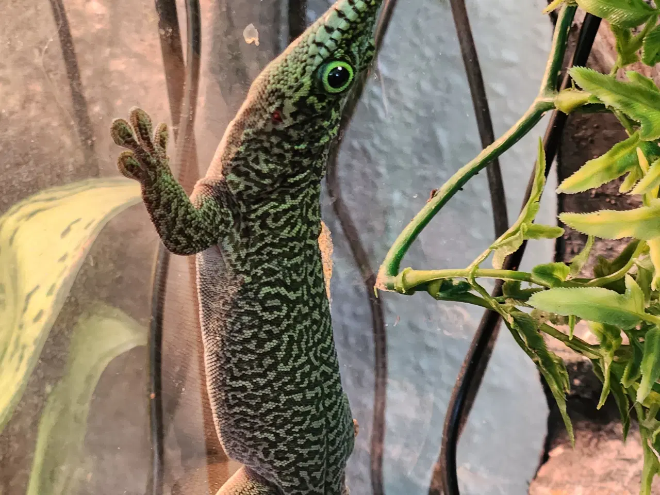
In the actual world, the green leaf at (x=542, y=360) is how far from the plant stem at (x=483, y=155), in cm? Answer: approx 6 centimetres
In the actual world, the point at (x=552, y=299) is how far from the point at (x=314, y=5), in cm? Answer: approx 13 centimetres
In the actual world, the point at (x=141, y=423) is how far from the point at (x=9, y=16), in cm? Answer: approx 13 centimetres
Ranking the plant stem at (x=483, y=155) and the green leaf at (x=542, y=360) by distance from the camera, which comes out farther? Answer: The plant stem is more distant.
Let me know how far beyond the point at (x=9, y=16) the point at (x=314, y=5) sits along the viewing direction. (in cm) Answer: It's 6 centimetres deeper.
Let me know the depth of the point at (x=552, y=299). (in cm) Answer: The depth is 10 centimetres.
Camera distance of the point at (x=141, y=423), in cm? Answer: 20 centimetres, roughly.
